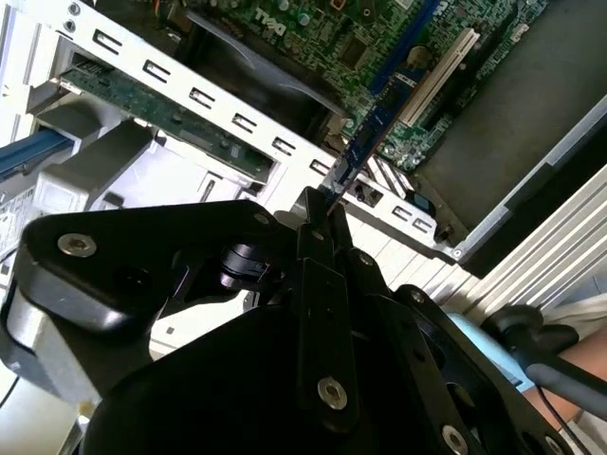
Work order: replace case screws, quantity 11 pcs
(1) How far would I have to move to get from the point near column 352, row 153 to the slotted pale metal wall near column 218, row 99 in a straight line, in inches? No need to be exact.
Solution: 3
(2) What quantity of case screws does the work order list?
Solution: 11 pcs
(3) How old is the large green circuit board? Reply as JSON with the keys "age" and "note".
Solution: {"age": null, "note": "The board's age can't be told from the photo."}
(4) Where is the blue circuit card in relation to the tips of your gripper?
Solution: The blue circuit card is held between the tips of my gripper.
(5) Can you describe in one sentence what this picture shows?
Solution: A black robotic gripper reaches into an open metal computer case with green circuit boards inside, while part of a person's bare skin shows at the right edge.
